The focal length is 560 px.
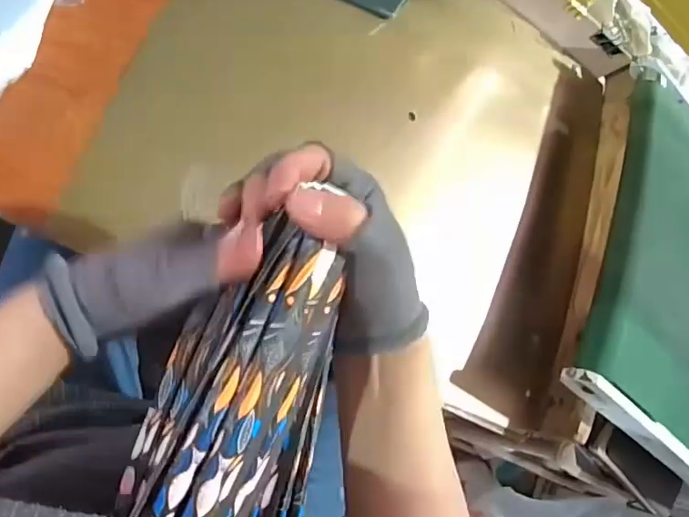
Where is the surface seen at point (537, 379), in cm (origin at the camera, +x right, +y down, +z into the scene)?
(22.2, 12.9, 59.6)

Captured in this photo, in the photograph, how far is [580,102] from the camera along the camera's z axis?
69.8cm

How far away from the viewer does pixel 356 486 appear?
0.330 meters

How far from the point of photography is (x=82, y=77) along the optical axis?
428 millimetres

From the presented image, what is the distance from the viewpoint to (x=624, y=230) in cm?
55.5

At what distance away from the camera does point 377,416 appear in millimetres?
316

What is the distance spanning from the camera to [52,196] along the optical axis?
420 mm

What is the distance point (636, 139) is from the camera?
595mm

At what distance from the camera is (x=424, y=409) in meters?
0.315

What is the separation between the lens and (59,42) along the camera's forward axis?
420mm
